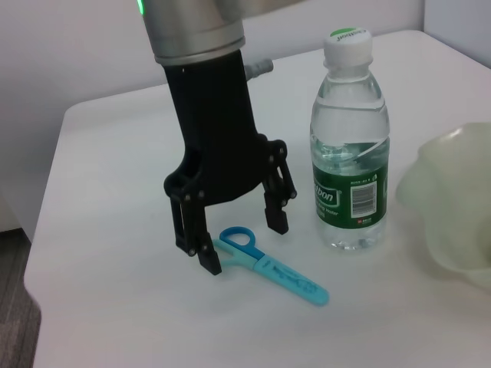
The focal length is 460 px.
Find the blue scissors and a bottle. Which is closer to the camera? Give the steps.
Blue scissors: pixel (248, 256), depth ≈ 39.7 cm
Bottle: pixel (350, 116), depth ≈ 33.0 cm
Compare the depths: 33.0 < 39.7
Answer: bottle
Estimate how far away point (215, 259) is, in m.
0.35
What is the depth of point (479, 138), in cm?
41.8
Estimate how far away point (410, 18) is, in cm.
79.3
